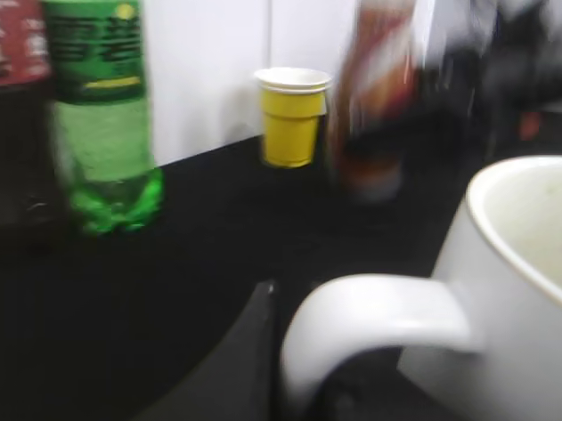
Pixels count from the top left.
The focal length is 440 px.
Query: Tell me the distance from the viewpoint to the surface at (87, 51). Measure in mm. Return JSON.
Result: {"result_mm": 256}
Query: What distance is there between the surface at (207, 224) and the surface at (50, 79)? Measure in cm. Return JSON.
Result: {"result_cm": 14.0}
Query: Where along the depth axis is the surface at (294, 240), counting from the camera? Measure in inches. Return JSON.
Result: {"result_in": 12.5}
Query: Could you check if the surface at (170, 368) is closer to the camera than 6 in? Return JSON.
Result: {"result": false}
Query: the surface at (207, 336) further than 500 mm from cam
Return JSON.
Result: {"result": false}
